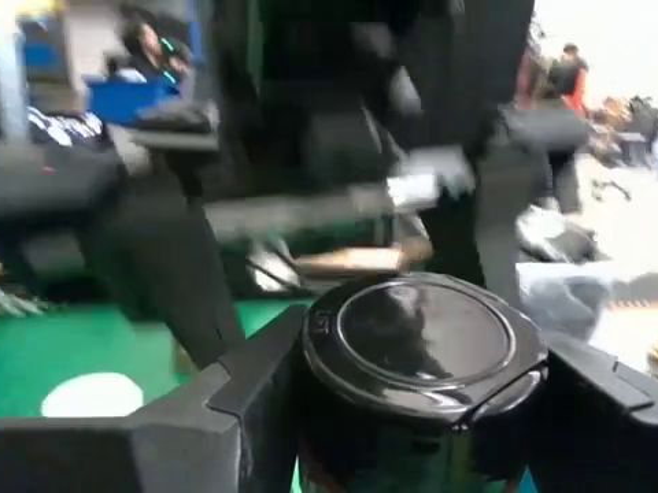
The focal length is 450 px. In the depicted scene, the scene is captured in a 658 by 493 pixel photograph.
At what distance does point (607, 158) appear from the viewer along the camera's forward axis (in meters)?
4.61

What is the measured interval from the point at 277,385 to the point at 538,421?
0.156 feet

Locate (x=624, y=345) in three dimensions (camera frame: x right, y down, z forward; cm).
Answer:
(145.0, 48.8, 206.4)

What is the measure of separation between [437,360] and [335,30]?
0.302 ft

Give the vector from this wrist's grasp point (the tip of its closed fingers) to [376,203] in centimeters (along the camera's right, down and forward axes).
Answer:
(-0.3, -3.3, 3.9)

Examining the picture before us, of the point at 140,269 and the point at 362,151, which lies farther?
the point at 362,151

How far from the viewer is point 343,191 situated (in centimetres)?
14.2

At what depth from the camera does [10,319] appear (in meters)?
0.52

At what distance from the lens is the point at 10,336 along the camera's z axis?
493 millimetres

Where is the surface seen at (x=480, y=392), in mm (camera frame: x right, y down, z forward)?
(23, 23, 67)

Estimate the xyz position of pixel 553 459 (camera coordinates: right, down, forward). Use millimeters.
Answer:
(40, 38, 75)

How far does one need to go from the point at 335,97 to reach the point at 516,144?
60 mm

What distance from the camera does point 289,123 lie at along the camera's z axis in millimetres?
135

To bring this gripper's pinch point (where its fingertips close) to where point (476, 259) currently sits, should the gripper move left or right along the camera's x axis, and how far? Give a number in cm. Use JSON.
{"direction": "right", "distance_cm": 2.8}

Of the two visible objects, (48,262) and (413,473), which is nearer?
(413,473)

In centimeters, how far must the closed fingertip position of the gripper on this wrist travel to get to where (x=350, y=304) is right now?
2.6

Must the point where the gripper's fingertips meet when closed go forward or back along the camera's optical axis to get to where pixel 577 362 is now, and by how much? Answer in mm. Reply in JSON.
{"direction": "back", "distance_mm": 37}

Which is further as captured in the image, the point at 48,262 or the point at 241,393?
the point at 48,262

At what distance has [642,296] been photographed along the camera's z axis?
255.8 cm

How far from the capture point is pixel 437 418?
0.208 ft

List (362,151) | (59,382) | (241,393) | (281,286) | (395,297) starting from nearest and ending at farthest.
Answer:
(241,393) → (395,297) → (362,151) → (59,382) → (281,286)

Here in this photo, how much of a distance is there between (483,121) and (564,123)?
1.16 inches

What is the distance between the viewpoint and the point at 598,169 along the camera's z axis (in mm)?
4684

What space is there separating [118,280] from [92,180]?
2.6 centimetres

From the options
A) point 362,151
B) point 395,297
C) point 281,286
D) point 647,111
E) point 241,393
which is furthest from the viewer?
point 647,111

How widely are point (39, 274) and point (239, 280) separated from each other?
490 millimetres

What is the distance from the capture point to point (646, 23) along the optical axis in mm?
4057
